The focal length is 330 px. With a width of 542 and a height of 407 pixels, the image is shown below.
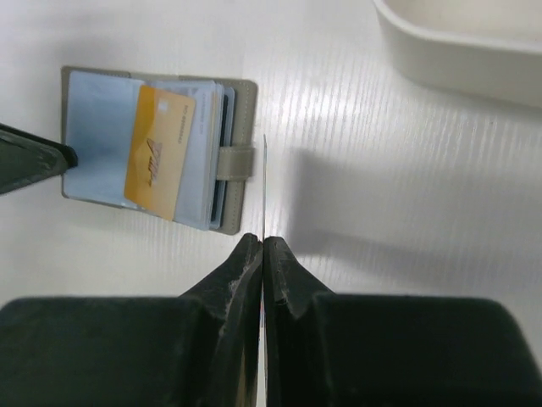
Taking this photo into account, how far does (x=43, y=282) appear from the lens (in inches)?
12.37

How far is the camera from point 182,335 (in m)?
0.03

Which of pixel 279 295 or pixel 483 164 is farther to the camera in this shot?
pixel 483 164

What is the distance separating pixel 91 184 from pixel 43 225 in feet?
0.25

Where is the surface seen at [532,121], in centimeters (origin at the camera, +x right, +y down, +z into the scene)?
(13.2, -4.0, 16.5)

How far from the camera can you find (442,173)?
18.2cm

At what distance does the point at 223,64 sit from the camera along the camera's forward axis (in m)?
0.22

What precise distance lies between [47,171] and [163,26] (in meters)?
0.13

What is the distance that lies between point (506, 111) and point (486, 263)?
8.0 cm

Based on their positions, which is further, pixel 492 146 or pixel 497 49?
pixel 492 146

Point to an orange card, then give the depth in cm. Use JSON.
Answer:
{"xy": [159, 153], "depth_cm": 23.4}

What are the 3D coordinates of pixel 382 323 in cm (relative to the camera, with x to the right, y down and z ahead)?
(1.1, 1.2, 3.2)

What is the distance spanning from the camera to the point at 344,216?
8.04 inches

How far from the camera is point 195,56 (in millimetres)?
228

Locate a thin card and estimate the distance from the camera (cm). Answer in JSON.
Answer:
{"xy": [264, 182], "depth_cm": 22.0}

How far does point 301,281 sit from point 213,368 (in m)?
0.05

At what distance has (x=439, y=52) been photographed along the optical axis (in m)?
0.13

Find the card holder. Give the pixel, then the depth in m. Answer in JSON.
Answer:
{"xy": [97, 161], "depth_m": 0.269}

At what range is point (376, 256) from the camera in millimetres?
200

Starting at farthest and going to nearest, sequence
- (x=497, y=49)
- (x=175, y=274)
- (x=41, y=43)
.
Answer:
(x=41, y=43) > (x=175, y=274) > (x=497, y=49)
